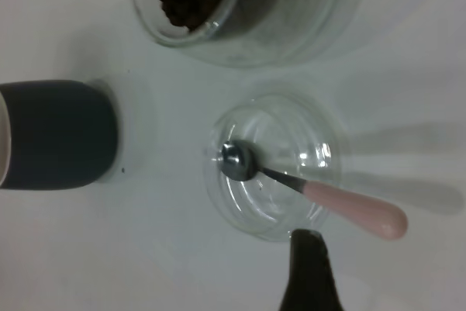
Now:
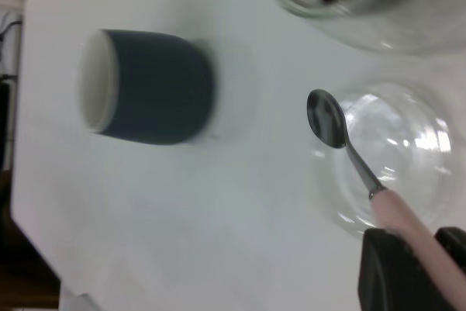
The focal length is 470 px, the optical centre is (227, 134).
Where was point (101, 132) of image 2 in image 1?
[1, 186]
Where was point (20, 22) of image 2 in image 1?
out of view
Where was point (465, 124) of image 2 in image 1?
[333, 121]
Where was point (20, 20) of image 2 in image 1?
out of view
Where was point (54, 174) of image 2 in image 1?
out of view
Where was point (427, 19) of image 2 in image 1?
[287, 35]
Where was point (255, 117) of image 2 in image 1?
[160, 146]
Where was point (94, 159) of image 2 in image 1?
[8, 217]
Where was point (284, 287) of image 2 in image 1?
[212, 303]
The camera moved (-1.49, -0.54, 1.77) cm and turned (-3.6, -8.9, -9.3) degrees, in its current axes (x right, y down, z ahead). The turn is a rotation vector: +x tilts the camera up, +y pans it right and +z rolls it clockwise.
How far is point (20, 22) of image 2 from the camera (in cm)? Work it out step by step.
In image 1: out of view, so can't triangulate
Depth ≈ 137.1 cm
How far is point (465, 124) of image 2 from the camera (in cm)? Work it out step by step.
In image 1: (333, 121)
Lens distortion: small
Corrected for the turn = (333, 121) rotated by (3.6, 8.9, 9.3) degrees = (416, 114)
Parallax in x = 416 - 465 = -49 px
Pixels from centre = 416 - 227 = 189 px
Depth = (focal length × move right - pixels from centre × move ahead) / parallax = (470 × (-1.49) - 189 × 1.77) / (-49) = (-700.3 - 334.53) / (-49) = -1034.83 / (-49) = 21.1 cm
